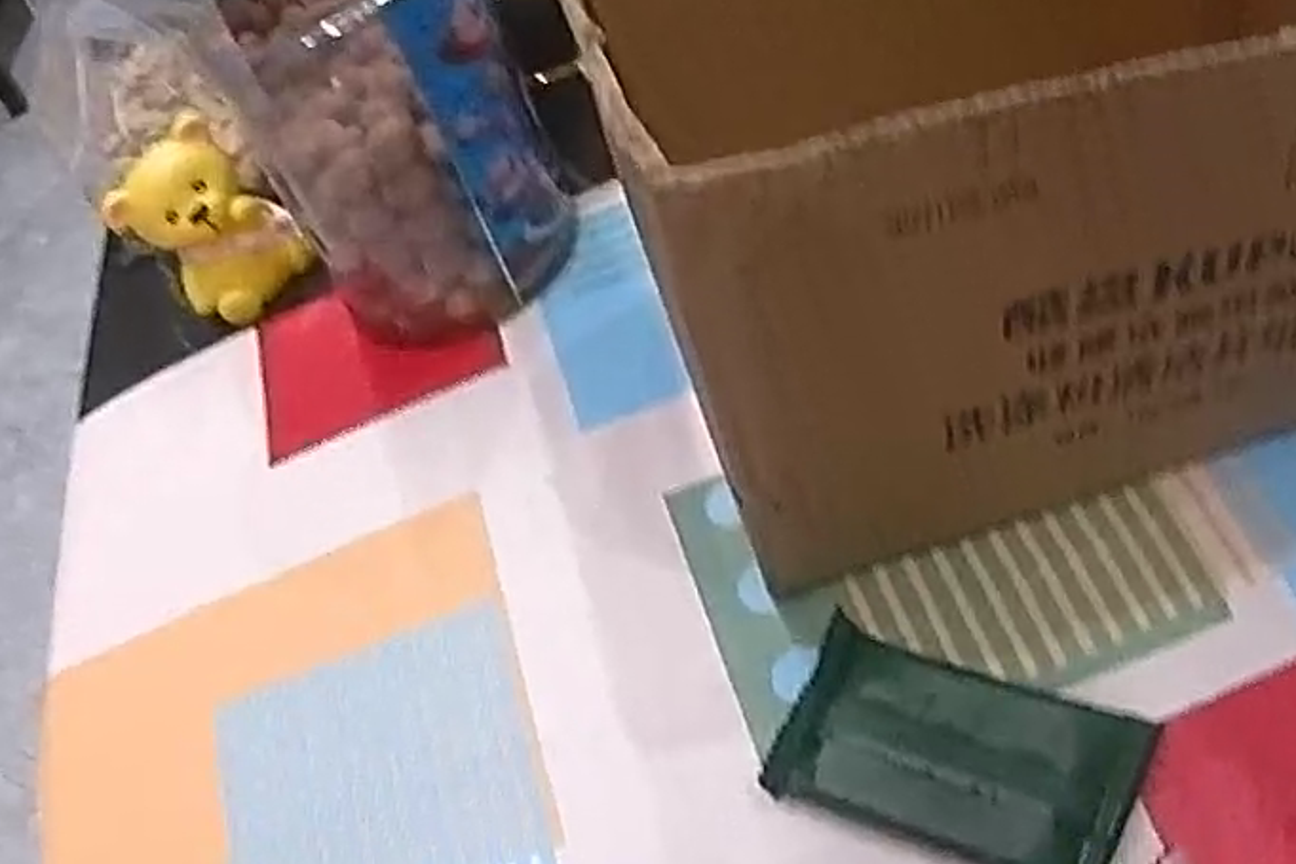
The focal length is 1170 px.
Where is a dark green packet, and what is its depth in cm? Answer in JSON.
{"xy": [975, 768], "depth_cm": 28.5}
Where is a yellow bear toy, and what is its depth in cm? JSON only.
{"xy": [185, 202], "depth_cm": 40.3}
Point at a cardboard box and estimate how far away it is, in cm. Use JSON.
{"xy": [1049, 150], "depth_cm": 21.1}
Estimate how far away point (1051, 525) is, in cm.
32.8
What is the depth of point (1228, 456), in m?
0.328
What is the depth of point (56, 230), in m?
1.332
